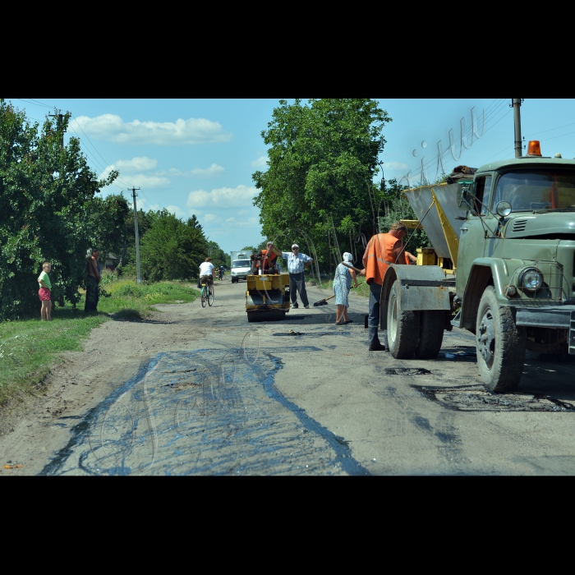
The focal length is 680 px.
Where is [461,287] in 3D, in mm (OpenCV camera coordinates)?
(2254, -5, 8805)

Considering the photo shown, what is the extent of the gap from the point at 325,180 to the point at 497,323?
31.2 metres

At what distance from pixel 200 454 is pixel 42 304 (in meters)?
13.2

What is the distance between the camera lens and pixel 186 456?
5078mm

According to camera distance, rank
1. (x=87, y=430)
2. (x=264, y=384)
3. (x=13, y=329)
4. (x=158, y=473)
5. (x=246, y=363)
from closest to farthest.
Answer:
(x=158, y=473) < (x=87, y=430) < (x=264, y=384) < (x=246, y=363) < (x=13, y=329)

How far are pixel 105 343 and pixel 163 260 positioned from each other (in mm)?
50166

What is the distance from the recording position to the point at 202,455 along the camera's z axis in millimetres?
5070

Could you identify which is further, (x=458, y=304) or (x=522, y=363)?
(x=458, y=304)

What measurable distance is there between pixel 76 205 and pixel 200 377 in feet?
36.3

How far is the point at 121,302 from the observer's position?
22859 millimetres

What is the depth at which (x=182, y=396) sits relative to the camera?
7.39m

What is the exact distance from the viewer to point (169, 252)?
61406 millimetres

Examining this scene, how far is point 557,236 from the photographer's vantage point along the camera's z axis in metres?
6.84

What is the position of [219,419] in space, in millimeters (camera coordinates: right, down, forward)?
(-621, 1208, 6219)

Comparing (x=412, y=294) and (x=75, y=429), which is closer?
(x=75, y=429)

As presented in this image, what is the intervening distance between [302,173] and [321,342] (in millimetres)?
29552

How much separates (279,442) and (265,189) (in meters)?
46.9

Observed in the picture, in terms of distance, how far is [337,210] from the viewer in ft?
124

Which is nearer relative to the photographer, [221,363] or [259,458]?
[259,458]

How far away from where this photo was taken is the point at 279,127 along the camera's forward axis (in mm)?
46062

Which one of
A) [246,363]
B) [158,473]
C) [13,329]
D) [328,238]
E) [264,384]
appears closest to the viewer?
[158,473]

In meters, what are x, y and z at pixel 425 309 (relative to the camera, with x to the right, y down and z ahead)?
(1.84, 0.29, 9.09)

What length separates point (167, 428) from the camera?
5.98 meters
